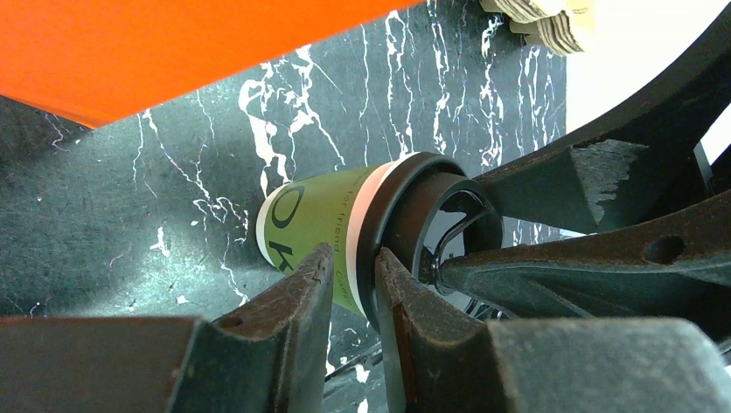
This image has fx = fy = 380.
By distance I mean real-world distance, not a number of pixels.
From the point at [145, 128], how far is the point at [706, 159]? 9.5 inches.
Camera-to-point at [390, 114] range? 12.3 inches.
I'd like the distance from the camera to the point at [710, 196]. 5.2 inches.
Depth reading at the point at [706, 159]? 5.5 inches.
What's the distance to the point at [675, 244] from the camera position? 4.0 inches.
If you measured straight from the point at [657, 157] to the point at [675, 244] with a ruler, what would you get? 2.4 inches.
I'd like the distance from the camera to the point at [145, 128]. 7.3 inches.
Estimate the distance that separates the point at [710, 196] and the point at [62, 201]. 10.2 inches.
